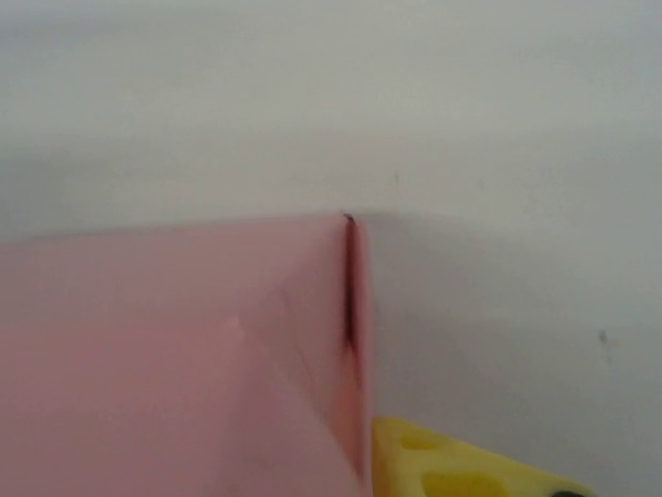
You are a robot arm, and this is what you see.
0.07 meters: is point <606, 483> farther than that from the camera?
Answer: yes
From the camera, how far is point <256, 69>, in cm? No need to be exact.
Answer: about 26 centimeters
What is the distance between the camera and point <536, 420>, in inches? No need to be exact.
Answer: about 6 inches
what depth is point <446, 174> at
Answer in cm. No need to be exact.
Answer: about 20 centimeters
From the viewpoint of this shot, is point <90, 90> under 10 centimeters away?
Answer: no
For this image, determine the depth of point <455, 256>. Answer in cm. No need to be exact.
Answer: about 18 centimeters
